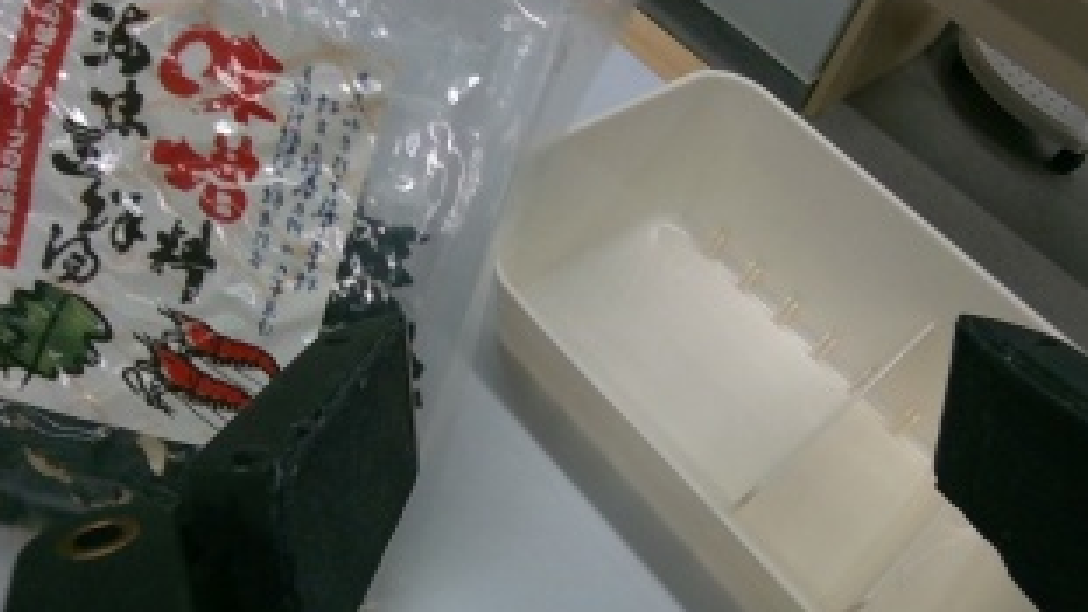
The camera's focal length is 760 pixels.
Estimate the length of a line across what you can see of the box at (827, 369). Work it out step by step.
Real span ≈ 15.9 cm
Edges: (664, 523), (957, 248)
Apparent span = √((957 − 664)² + (523 − 248)²) = 402 px
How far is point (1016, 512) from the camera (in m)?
0.082
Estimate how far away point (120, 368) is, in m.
0.206
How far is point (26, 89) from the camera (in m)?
0.195
